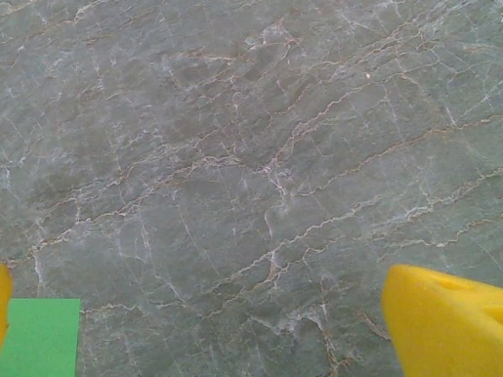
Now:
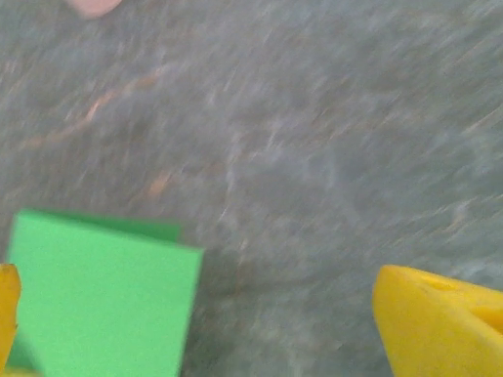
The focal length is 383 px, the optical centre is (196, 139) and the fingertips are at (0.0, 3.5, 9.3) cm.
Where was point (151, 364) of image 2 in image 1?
out of view
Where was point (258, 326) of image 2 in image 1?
out of view
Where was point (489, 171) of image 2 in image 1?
[290, 210]
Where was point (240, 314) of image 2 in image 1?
out of view
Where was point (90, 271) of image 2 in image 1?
out of view
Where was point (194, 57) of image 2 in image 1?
out of view
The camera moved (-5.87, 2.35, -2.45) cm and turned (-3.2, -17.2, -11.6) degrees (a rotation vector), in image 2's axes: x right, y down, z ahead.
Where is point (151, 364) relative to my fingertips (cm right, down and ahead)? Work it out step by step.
Same point in image 1: out of view, so can't triangulate
Depth ≈ 18.6 cm
Right of the camera ≈ -2.2 cm
Down from the camera ≈ 11.1 cm
Offset = (right, down, depth) − fingertips = (-2.2, 11.1, 18.6) − (0.0, 3.5, 9.3) = (-2.2, 7.6, 9.3) cm
Would closing now pinch that exact spot? no
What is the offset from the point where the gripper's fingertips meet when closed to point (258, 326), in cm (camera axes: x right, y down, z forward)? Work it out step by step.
Same point in image 1: out of view, so can't triangulate
Depth ≈ 22.9 cm
Right of the camera = (x − centre x) × depth ÷ focal length = (258 − 196) × 22.9 ÷ 383 = 3.7 cm
Down from the camera = (y − centre y) × depth ÷ focal length = (326 − 139) × 22.9 ÷ 383 = 11.2 cm
Offset = (right, down, depth) − fingertips = (3.7, 11.2, 22.9) − (0.0, 3.5, 9.3) = (3.7, 7.7, 13.6) cm
Would closing now pinch that exact spot? no
